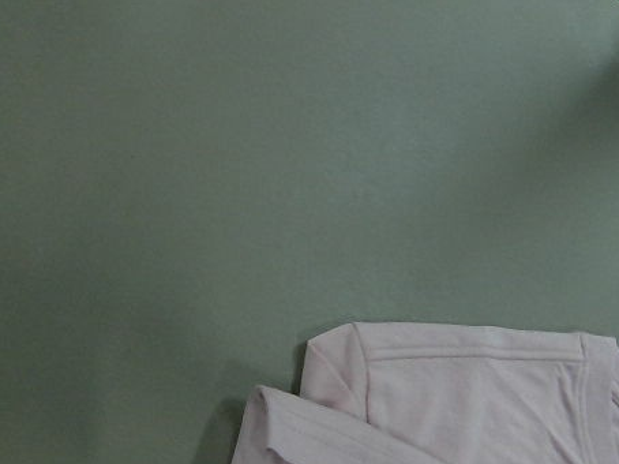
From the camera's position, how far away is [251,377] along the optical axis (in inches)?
9.33

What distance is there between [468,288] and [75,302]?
0.175 metres

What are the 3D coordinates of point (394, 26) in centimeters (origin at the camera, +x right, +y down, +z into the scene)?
(4.4, -10.5, 33.3)

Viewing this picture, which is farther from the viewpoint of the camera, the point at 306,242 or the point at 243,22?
the point at 243,22

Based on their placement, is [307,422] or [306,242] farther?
[306,242]

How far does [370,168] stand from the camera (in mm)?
296

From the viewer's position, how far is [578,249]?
34.2 centimetres

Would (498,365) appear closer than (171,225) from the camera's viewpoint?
No

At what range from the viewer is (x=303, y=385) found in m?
0.244

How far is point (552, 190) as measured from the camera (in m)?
0.347

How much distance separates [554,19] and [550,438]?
0.250 m

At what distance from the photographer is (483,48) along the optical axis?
0.359m

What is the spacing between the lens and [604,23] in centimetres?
42.0

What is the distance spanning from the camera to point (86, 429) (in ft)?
0.673

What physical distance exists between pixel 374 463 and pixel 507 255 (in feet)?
0.420

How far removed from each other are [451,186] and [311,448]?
0.147 meters

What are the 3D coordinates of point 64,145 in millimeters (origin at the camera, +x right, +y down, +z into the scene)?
(-91, -32, 234)

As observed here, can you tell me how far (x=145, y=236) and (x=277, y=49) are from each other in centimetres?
11.3

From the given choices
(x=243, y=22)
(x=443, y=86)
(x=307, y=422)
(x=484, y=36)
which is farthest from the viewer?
(x=484, y=36)

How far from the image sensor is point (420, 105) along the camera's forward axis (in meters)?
0.323

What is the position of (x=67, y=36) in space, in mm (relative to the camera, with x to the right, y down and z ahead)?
(-95, -77, 249)

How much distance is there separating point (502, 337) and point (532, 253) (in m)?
0.053

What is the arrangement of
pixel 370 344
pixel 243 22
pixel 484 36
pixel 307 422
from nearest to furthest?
pixel 307 422
pixel 370 344
pixel 243 22
pixel 484 36
